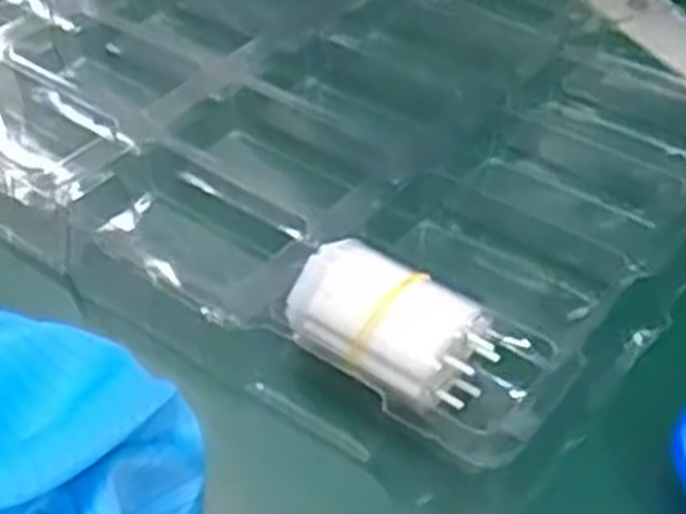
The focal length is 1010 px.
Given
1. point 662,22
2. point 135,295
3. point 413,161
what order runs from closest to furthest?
point 135,295
point 413,161
point 662,22

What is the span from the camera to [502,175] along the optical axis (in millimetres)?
434

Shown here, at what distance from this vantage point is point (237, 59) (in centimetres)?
45.8

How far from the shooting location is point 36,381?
9.76 inches

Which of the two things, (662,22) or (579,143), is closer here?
(579,143)

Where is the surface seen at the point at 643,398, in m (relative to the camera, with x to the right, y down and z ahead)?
(0.100, 0.047, 0.345)

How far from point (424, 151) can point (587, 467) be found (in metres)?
0.150

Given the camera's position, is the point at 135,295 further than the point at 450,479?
Yes

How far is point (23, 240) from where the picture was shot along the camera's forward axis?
39.4cm

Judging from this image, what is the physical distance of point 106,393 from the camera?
0.792ft

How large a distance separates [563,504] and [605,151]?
0.199m

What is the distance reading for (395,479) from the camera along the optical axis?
1.026 feet

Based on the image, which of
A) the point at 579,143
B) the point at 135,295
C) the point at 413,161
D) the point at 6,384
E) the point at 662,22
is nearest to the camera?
the point at 6,384

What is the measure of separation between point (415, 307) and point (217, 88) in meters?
0.173

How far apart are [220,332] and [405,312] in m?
0.071

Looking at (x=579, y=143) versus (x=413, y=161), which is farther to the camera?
(x=579, y=143)

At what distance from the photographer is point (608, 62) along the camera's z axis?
49.2 centimetres

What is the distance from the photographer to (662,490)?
0.320 meters

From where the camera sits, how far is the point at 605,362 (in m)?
0.352

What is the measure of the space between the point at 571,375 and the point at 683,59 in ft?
0.845

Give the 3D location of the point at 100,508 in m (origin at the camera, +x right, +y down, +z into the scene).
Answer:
(-0.056, 0.058, 0.233)

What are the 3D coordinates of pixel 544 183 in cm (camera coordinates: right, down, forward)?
(8.7, -3.2, 44.2)

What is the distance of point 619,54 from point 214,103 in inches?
8.00
